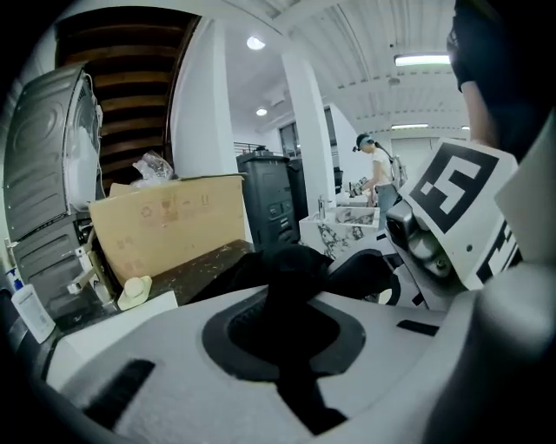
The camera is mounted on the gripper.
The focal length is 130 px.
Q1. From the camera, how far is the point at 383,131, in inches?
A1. 129.3 inches

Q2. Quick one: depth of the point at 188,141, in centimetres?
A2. 99.5 centimetres

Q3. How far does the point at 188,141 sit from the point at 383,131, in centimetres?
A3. 557.8 centimetres

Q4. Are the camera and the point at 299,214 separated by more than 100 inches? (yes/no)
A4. no

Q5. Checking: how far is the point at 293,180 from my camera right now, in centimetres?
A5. 150.7 centimetres

